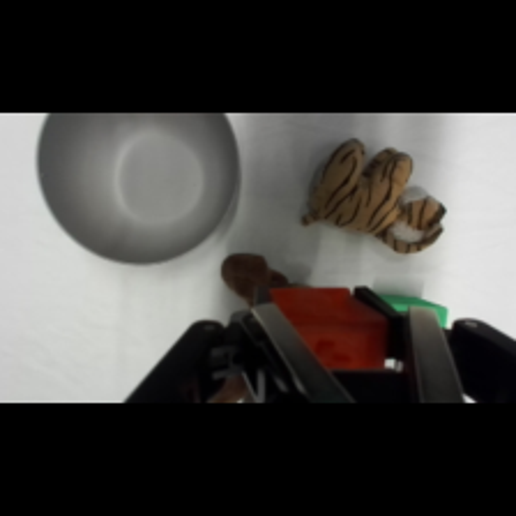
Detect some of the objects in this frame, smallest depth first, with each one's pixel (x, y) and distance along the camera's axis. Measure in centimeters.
- brown plush toy: [243, 272], 24.7 cm
- tiger plush toy: [378, 201], 25.2 cm
- green block: [401, 305], 26.8 cm
- metal bowl: [132, 187], 30.1 cm

